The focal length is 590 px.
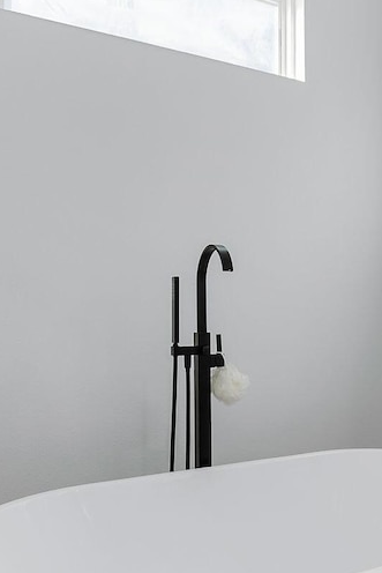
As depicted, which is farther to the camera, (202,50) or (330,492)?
(202,50)

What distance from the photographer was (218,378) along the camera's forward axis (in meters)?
1.81

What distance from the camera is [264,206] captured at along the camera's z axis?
7.67ft

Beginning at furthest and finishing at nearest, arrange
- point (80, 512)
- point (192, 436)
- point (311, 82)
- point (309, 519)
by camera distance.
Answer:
point (311, 82), point (192, 436), point (309, 519), point (80, 512)

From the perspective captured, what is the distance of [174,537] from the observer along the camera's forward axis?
1621 millimetres

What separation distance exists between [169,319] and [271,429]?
61 cm

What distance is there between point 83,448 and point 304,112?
1572 mm

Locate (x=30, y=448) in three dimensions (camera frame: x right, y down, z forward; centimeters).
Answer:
(-51, 53, 190)

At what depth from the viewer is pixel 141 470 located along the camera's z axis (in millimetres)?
2046

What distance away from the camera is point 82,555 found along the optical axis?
1471 mm

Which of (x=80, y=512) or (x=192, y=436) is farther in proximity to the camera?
(x=192, y=436)

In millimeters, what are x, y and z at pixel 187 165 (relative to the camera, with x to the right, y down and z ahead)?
(-8, -429, 2204)

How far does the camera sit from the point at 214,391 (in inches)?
71.0

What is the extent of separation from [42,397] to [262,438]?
862 millimetres

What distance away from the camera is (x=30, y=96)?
1991mm

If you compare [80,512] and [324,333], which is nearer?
[80,512]

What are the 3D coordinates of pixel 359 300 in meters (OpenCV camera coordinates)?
(0.73, 0.07, 2.52)

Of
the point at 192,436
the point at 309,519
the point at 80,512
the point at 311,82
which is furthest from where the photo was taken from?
the point at 311,82

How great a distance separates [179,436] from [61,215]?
85 centimetres

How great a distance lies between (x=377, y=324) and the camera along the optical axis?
2565mm

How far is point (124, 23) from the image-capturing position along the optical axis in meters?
2.30

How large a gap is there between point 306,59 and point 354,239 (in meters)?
0.76

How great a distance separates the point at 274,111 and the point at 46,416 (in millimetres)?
1443
